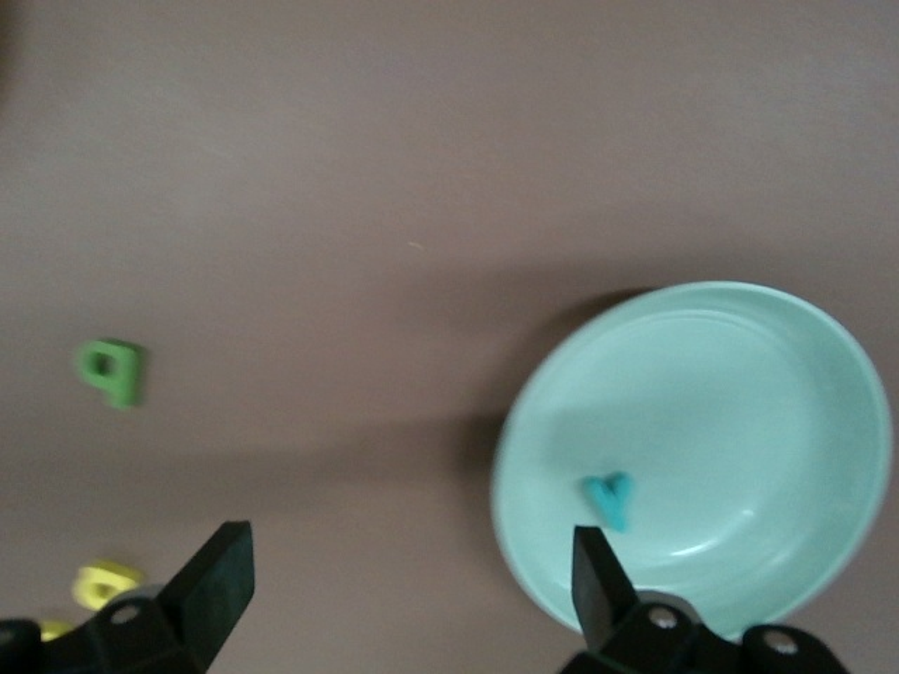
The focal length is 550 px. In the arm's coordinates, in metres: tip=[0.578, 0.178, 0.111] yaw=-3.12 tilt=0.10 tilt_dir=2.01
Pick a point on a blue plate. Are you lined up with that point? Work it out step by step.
Blue plate: at (707, 421)
Going straight down, the gripper lands at: (420, 410)
Gap right in the image ≈ 0.149 m
Gap up in the image ≈ -0.010 m
Image right, in the arm's axes = (cos(yaw), sin(yaw)) = (cos(-3.12), sin(-3.12)) = (-1.000, -0.022)
Image up, in the arm's axes = (-sin(yaw), cos(yaw)) = (0.022, -1.000)
Move = gap right · image right + gap up · image up = 0.149 · (-1.000, -0.022) + (-0.010) · (0.022, -1.000) = (-0.149, 0.007) m
New position = tip + move = (0.578, 0.178) + (-0.149, 0.007) = (0.429, 0.185) m
Distance to move = √((-0.149)² + 0.007²) = 0.149 m
Lined up (within 0.02 m)? 0.149 ≥ 0.02, so no
